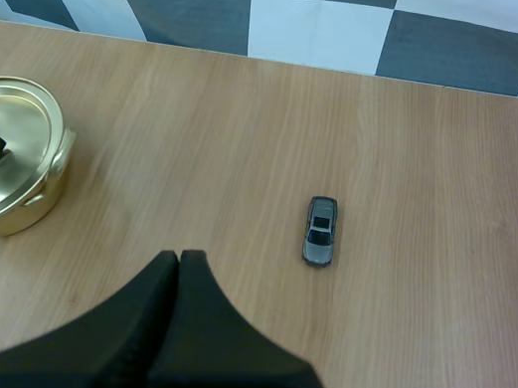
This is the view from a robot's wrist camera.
Suppose a coordinate system puts the car at a lower x than the lid. Toward which image side, left or right, does x increase?
left
Between the claim that the lid is further left than the car and the claim that the car is further left than the lid, which is correct, the second claim or the first claim?
the first claim
